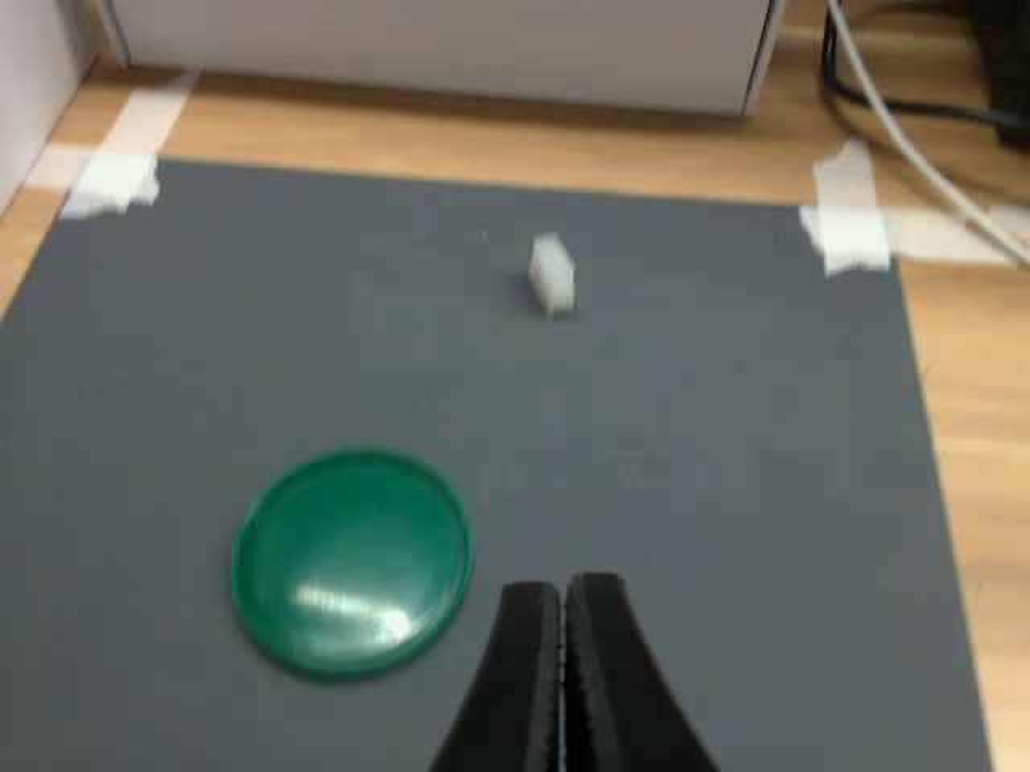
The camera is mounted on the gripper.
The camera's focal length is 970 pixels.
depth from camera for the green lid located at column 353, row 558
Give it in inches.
14.1 in
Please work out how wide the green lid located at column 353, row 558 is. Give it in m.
0.085 m
